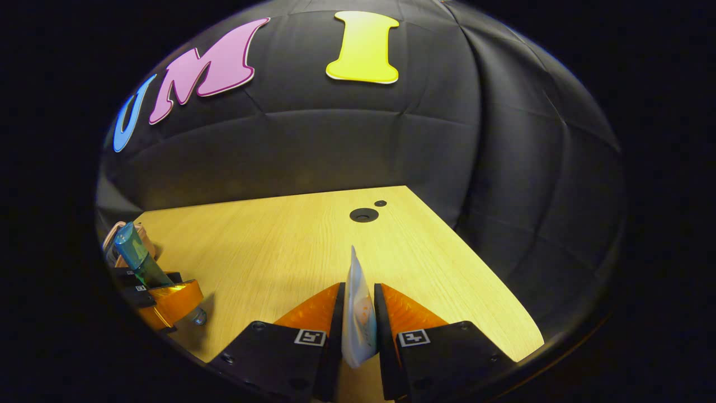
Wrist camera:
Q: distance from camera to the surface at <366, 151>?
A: approximately 414 millimetres
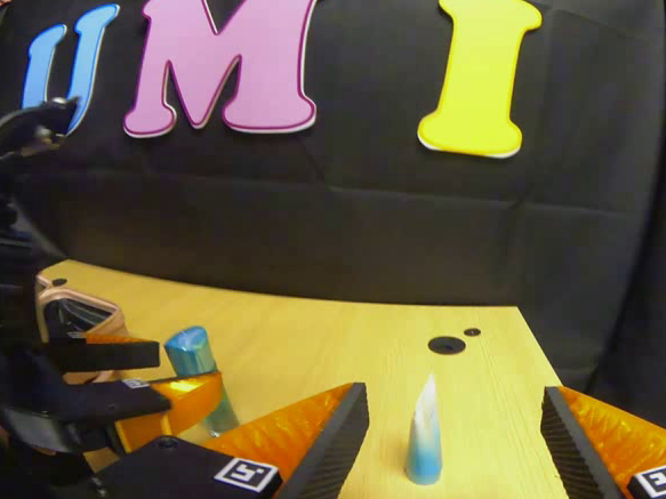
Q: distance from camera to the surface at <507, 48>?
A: approximately 433 millimetres
